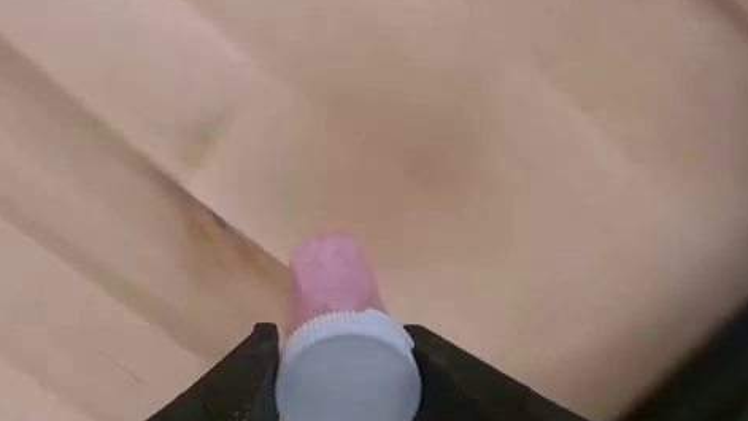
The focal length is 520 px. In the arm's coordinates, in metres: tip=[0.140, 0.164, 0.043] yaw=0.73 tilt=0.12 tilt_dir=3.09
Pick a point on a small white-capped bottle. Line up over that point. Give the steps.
Small white-capped bottle: at (347, 383)
Going straight down, the gripper lands at: (348, 341)
Gap right in the picture ≈ 0.000 m
Gap up in the picture ≈ 0.004 m
Picture right, in the arm's axes = (cos(yaw), sin(yaw)) = (cos(0.73), sin(0.73)) = (0.745, 0.667)
Picture up, in the arm's axes = (-sin(yaw), cos(yaw)) = (-0.667, 0.745)
Move = gap right · picture right + gap up · picture up = 0.000 · (0.745, 0.667) + 0.004 · (-0.667, 0.745) = (-0.003, 0.003) m
Goal = tip + move = (0.140, 0.164) + (-0.003, 0.003) = (0.137, 0.167) m
Distance to move = √((-0.003)² + 0.003²) = 0.004 m
Lined up already (within 0.02 m)? 0.004 < 0.02, so yes
